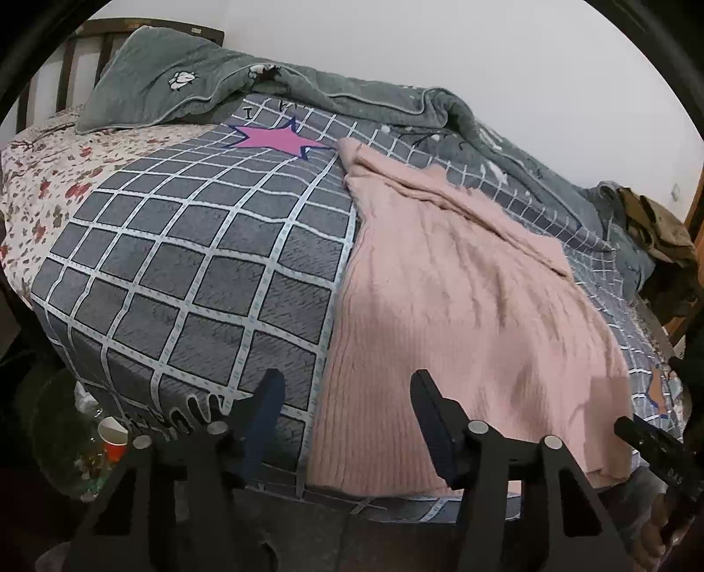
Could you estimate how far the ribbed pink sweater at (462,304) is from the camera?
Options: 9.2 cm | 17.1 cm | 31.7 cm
17.1 cm

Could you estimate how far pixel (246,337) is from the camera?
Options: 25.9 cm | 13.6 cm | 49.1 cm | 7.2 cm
13.6 cm

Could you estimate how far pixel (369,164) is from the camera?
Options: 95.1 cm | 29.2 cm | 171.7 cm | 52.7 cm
29.2 cm

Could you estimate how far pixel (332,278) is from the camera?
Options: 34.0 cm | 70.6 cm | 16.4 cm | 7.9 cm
16.4 cm

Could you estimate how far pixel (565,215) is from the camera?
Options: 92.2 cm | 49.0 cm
49.0 cm

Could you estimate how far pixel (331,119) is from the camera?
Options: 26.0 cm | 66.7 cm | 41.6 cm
41.6 cm

